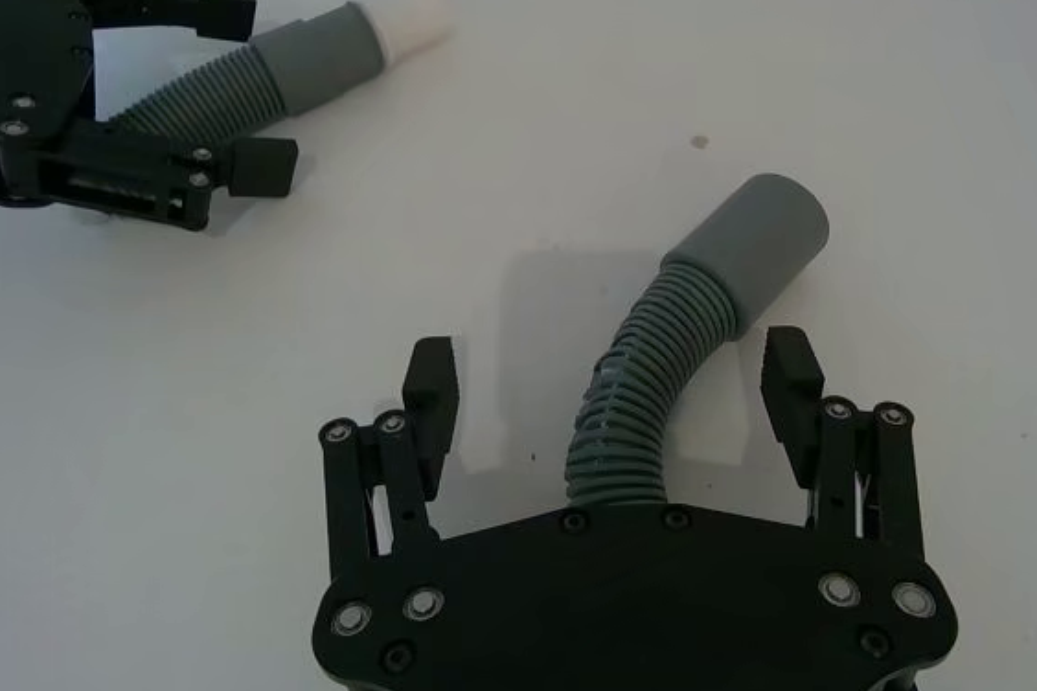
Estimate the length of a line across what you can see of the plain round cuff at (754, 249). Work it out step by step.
Actual span ≈ 2.6 cm
Edges: (717, 209), (787, 285)
Apparent span = sqrt((787 - 717)^2 + (285 - 209)^2) = 103 px
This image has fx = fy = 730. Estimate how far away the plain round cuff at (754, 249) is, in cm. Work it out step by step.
Depth = focal length * actual span / apparent span = 730 * 2.6 / 103 = 18.4 cm
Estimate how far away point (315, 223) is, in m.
0.214
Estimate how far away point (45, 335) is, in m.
0.192
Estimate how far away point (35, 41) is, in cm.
17.8
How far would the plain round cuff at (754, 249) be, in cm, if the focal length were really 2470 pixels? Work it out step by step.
Depth = focal length * actual span / apparent span = 2470 * 2.6 / 103 = 62.3 cm
